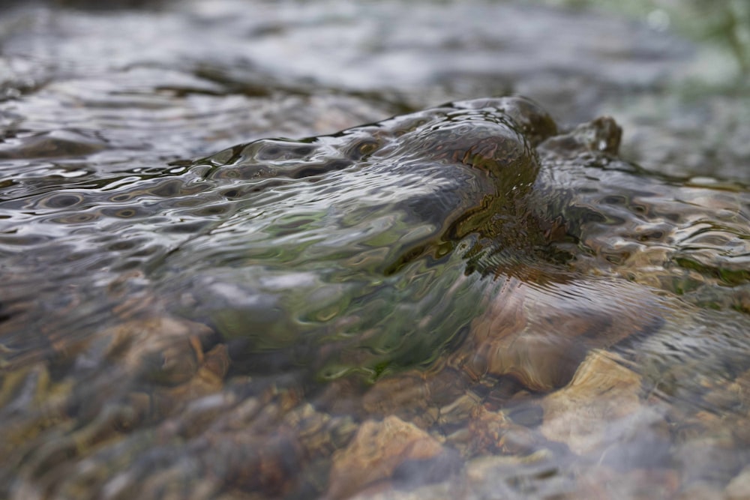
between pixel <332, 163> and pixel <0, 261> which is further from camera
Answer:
Pixel <332, 163>
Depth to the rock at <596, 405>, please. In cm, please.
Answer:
Approximately 48.0 centimetres
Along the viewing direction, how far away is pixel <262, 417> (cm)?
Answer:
Approximately 45.7 centimetres
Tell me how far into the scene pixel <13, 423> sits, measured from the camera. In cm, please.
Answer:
Approximately 43.7 centimetres
